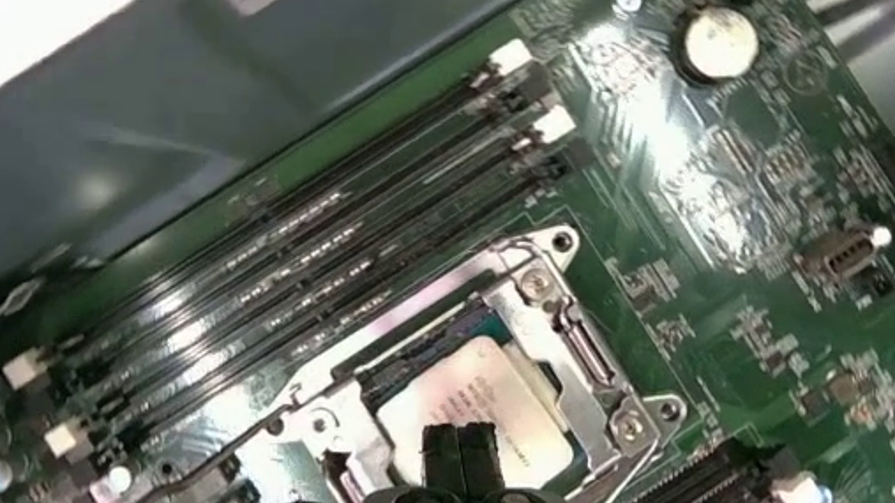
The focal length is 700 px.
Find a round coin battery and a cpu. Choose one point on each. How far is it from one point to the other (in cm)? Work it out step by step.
Round coin battery: pixel (717, 43), depth ~ 19.3 cm
Cpu: pixel (509, 405), depth ~ 18.7 cm
Offset across the image ~ 11.4 cm
Depth offset = 19.3 - 18.7 = 0.6 cm
Total distance = sqrt(offset across the image**2 + depth offset**2) = sqrt(11.4**2 + 0.6**2) = 11.4 cm
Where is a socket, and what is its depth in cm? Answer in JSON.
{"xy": [597, 364], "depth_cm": 19.0}
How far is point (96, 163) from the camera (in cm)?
11.9
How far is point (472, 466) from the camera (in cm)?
12.5
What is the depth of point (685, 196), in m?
0.198
